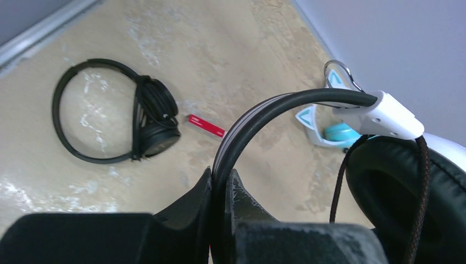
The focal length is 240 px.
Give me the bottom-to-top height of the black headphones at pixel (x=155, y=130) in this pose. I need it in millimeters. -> The black headphones at pixel (x=155, y=130) rises 67 mm from the table.
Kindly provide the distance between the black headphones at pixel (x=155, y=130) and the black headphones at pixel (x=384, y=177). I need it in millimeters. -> The Euclidean distance from the black headphones at pixel (x=155, y=130) to the black headphones at pixel (x=384, y=177) measures 281 mm.
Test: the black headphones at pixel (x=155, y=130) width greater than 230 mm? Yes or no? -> no
